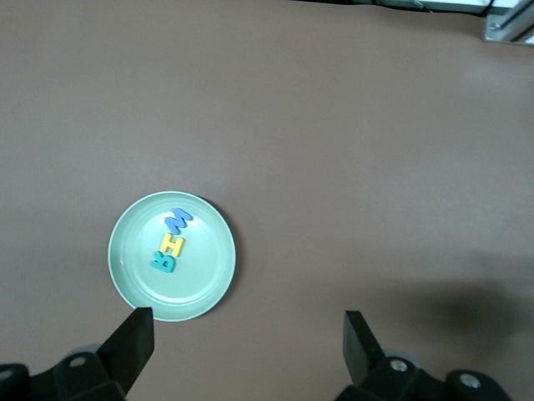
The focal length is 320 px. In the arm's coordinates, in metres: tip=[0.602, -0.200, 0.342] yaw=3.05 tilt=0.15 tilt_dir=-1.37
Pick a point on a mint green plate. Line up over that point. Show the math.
Mint green plate: at (133, 267)
Going straight down, the gripper lands at: (273, 255)
Offset right in the picture: about -0.223 m
Offset up in the picture: about -0.017 m
Picture right, in the arm's axes = (cos(yaw), sin(yaw)) = (cos(3.05), sin(3.05)) = (-0.996, 0.091)
Picture up, in the arm's axes = (-sin(yaw), cos(yaw)) = (-0.091, -0.996)
Move = offset right * picture right + offset up * picture up = -0.223 * (-0.996, 0.091) + (-0.017) * (-0.091, -0.996) = (0.224, -0.003) m
Target = tip + move = (0.602, -0.200) + (0.224, -0.003) = (0.826, -0.203) m
Distance to move = sqrt(0.224^2 + (-0.003)^2) = 0.224 m
Already lined up (within 0.02 m)? 0.224 >= 0.02, so no
